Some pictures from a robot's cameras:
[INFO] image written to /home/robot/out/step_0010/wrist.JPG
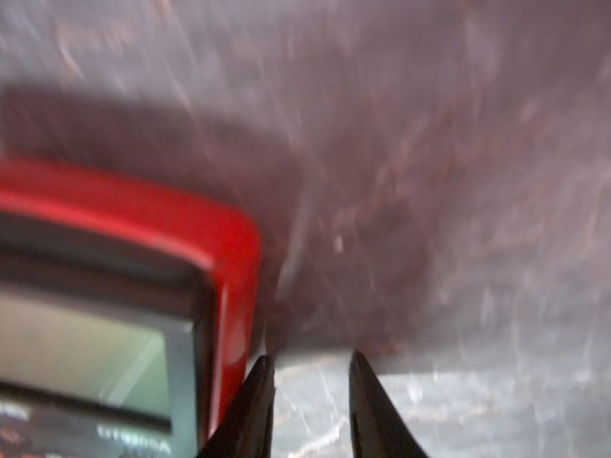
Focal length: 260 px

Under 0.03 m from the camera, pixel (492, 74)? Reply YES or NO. NO
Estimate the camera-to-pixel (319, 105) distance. 0.064 m
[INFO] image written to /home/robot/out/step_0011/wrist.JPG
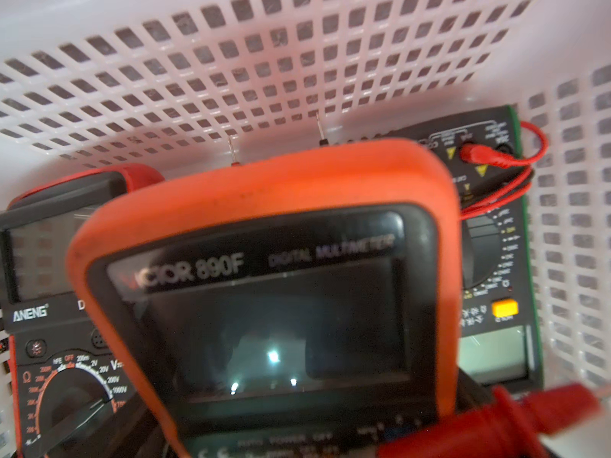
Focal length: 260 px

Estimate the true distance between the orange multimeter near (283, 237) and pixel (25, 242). 0.154 m
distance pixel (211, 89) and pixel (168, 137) 0.049 m
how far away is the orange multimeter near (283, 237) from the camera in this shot 0.049 m
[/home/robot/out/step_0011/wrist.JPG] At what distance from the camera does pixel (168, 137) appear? 0.153 m
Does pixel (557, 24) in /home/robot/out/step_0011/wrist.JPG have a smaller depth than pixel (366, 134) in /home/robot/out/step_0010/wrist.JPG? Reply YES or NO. NO
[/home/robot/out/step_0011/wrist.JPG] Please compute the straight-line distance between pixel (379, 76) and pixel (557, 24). 0.081 m
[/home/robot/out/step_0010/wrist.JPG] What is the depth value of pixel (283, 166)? 0.071 m
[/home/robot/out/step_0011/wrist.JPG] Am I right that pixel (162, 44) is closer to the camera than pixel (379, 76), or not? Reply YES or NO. YES
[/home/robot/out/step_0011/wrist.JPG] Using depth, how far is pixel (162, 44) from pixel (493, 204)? 0.163 m
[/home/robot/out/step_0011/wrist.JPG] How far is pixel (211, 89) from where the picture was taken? 0.122 m
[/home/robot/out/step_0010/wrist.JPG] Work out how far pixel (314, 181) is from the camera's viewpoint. 0.072 m
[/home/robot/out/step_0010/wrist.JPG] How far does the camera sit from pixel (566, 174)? 0.064 m
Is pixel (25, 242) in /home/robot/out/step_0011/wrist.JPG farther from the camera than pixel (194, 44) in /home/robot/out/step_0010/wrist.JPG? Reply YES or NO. YES
